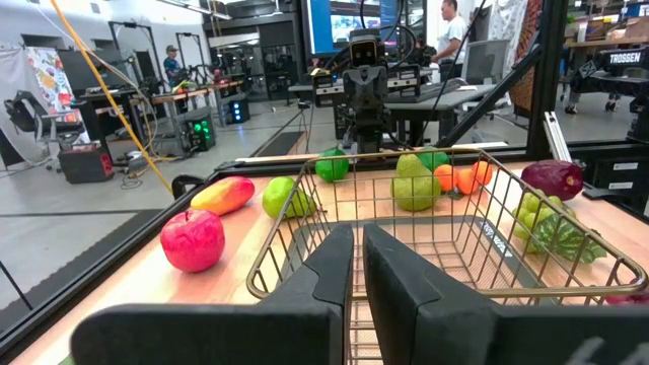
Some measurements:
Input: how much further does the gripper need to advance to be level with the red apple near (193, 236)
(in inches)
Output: The forward distance from the fingertips along the tool axis to the red apple near (193, 236) is 10.0 in.
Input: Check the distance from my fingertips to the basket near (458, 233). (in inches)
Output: The separation between the fingertips and the basket near (458, 233) measures 15.1 in.
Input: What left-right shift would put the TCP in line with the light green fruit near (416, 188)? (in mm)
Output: The sideways correction needed to align the end effector with the light green fruit near (416, 188) is 128 mm right.
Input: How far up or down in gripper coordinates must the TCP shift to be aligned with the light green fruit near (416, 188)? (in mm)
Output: The up/down move of the end effector in its own frame that lines it up with the light green fruit near (416, 188) is 124 mm down.
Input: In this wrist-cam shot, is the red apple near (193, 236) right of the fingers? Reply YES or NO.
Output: NO
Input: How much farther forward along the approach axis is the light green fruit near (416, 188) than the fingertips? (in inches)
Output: Only counting the approach direction, the light green fruit near (416, 188) is forward of the fingertip plane by 15.2 in.
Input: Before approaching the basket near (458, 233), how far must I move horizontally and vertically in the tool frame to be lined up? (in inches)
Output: In gripper coordinates, pointing the fingers straight at the basket near (458, 233) calls for a shift of 6.7 in right and 6.3 in down.
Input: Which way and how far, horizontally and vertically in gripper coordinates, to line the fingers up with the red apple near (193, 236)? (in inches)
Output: Aligning the claw with the red apple near (193, 236) in the tool frame takes 6.8 in left and 5.5 in down.
